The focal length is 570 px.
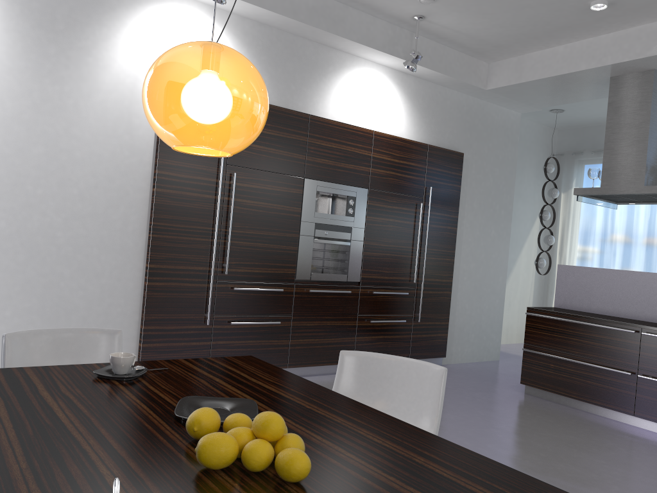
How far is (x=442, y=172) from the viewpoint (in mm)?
6452

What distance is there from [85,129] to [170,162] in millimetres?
672

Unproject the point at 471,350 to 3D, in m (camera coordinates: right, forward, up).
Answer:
(1.77, 7.03, -1.29)

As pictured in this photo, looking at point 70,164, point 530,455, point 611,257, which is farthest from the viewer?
point 611,257

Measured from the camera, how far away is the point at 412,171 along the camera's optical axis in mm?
6177

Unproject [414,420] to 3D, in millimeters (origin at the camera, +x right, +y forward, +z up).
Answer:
(377, 2483, -757)

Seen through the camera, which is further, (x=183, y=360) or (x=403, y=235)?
(x=403, y=235)

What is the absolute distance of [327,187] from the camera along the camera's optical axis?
5513 mm

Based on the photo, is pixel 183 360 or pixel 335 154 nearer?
pixel 183 360

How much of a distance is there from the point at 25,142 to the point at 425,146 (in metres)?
3.94

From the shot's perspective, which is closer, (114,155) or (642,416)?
(114,155)

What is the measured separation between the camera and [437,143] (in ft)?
21.2

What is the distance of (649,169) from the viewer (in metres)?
5.37

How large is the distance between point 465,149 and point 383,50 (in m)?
1.81

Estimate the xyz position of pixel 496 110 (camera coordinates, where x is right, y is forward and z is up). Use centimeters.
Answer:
(209, 706, 169)

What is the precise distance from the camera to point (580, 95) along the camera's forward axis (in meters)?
6.37

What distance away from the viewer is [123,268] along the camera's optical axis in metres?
4.46

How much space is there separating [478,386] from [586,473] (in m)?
2.16

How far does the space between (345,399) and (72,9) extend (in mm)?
3704

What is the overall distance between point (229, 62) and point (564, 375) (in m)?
4.78

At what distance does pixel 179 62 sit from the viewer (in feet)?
4.88

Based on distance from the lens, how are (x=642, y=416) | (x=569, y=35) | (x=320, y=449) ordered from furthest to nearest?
(x=569, y=35), (x=642, y=416), (x=320, y=449)

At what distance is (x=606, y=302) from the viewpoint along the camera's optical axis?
5.47 m
